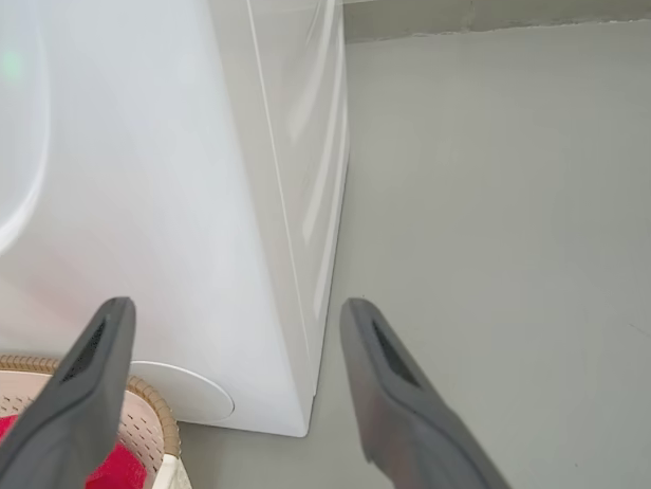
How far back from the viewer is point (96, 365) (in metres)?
0.081

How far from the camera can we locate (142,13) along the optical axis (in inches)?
7.74

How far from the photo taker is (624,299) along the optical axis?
59.6 centimetres

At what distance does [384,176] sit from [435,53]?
14.02 inches

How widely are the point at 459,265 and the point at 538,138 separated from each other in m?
0.274

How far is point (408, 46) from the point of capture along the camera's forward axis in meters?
1.032

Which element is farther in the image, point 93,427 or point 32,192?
point 32,192

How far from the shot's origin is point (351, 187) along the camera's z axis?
755 mm

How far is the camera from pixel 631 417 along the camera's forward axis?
1.653 ft

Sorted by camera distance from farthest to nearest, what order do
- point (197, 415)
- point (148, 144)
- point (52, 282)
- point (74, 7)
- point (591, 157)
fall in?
point (591, 157), point (197, 415), point (52, 282), point (148, 144), point (74, 7)

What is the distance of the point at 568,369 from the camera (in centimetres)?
54.1

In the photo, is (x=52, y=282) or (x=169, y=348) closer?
(x=52, y=282)

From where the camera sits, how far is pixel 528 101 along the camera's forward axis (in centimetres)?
87.0

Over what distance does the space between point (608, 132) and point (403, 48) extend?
0.396 metres

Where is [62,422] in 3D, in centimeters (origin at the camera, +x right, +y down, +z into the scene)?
(-3.9, 2.7, 7.0)

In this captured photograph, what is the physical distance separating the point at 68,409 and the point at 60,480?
1.2 cm

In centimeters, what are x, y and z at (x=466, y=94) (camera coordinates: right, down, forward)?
(21.7, -23.7, 89.7)

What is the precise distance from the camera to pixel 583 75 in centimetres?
90.4

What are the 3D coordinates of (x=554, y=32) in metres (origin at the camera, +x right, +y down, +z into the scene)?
(0.388, -0.367, 1.006)

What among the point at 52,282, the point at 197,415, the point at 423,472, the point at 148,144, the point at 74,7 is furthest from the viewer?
the point at 197,415

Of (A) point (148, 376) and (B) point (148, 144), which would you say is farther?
(A) point (148, 376)

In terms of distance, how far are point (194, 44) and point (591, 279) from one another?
0.541m

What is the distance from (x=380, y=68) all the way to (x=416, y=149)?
0.839ft
